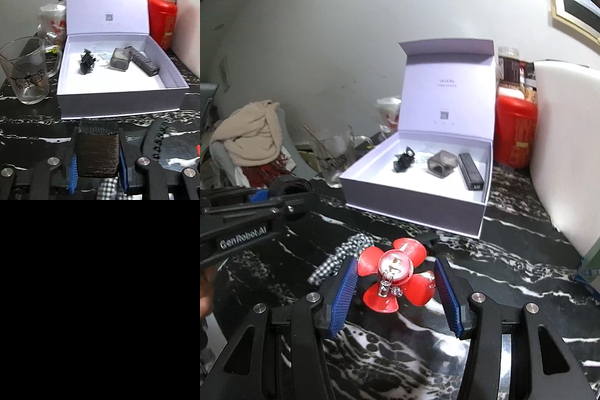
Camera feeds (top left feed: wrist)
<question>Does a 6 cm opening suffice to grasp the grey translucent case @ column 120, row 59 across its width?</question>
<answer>yes</answer>
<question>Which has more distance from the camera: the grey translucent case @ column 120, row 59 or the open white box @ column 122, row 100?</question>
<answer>grey translucent case</answer>
